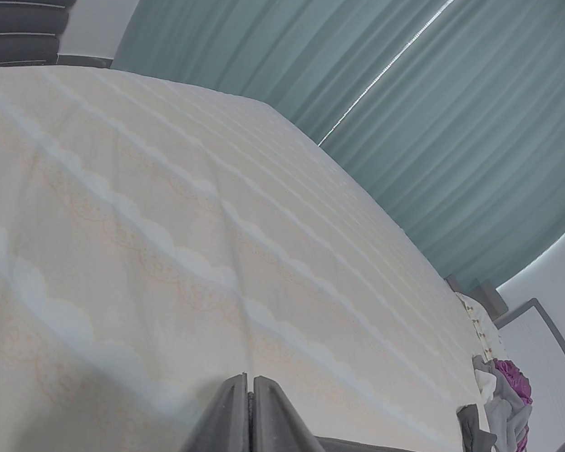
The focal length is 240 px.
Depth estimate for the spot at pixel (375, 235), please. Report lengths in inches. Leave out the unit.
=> 22.2
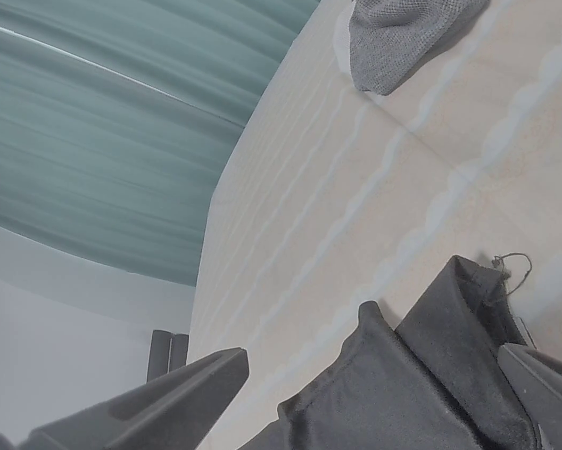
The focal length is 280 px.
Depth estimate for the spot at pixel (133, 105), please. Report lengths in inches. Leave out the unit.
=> 60.1
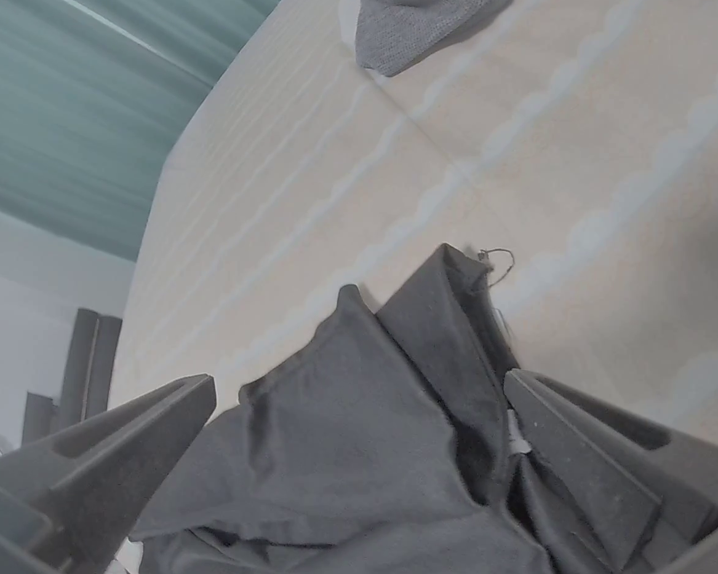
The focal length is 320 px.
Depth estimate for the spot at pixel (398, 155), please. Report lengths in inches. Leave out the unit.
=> 8.5
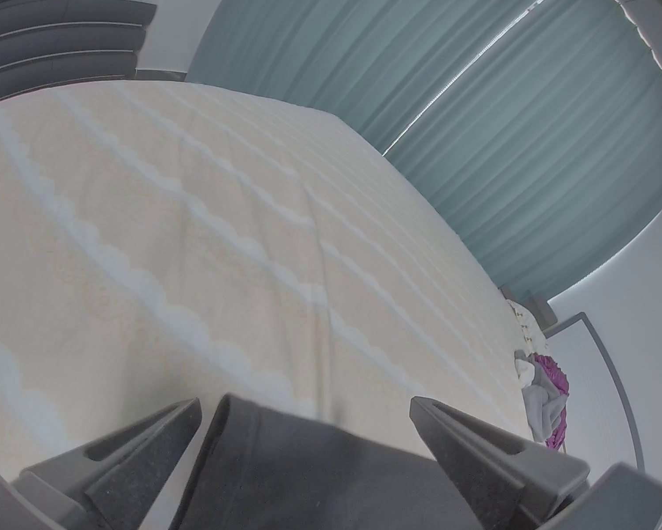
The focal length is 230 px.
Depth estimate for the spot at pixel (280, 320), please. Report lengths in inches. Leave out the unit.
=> 5.5
